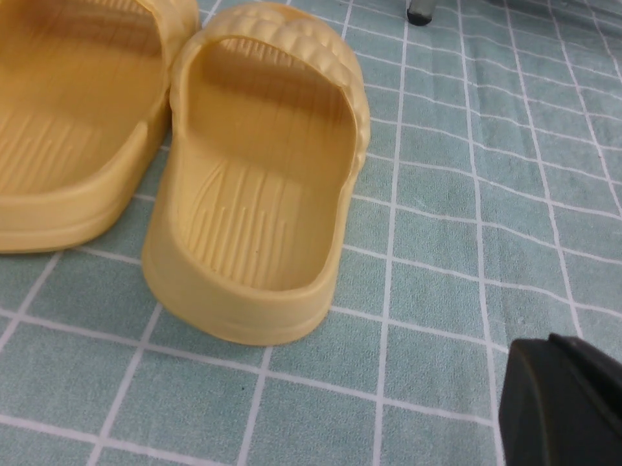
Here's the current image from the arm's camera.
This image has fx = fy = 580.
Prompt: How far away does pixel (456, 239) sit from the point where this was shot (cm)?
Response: 30.7

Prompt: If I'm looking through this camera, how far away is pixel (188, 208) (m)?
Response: 0.258

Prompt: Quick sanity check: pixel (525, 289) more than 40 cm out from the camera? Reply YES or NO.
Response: NO

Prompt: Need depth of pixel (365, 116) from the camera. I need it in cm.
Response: 28.7

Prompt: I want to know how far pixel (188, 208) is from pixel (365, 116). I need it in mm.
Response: 97

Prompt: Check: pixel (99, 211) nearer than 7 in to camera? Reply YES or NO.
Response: NO

